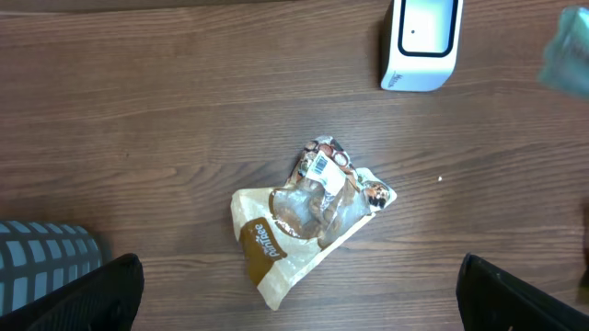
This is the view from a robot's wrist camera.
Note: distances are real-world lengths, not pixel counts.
Q1. how far away is pixel (343, 26) from pixel (33, 257)
Tell me briefly.
A1. Between pixel (33, 257) and pixel (343, 26), the distance is 47.3 cm.

Q2. Guess how far pixel (343, 26) is from the lens. Use a full sentence.
A2. From the viewpoint of this photo, pixel (343, 26) is 46.2 cm away.

Q3. Tell me the distance between the camera and pixel (300, 279). Tell me briefly.
A3. In camera coordinates, pixel (300, 279) has a depth of 40.7 cm.

Q4. Which has more distance from the camera: pixel (66, 28) or pixel (349, 211)? Use a full sentence.
A4. Between pixel (349, 211) and pixel (66, 28), the object deeper in the scene is pixel (66, 28).

Q5. Which one is more in the foreground, pixel (33, 257) or pixel (450, 192)? Use a full sentence.
A5. Of pixel (33, 257) and pixel (450, 192), the one in front from the camera's view is pixel (33, 257).

Q6. Pixel (520, 49) is how far from the camera? Tell me briefly.
A6. The depth at pixel (520, 49) is 45.8 cm.

